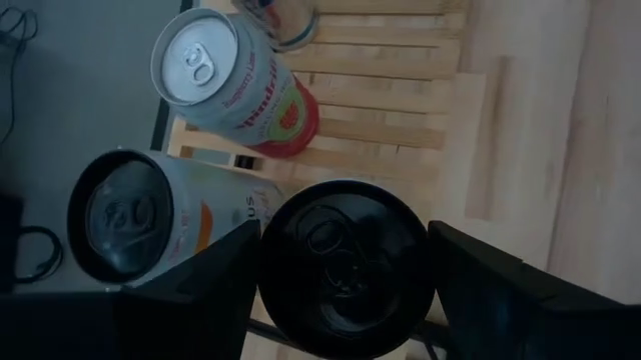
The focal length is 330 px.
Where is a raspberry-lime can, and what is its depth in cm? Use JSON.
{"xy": [227, 85], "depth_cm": 16.0}
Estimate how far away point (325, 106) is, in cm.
26.6
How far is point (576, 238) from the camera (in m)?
0.35
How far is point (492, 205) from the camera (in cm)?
37.2
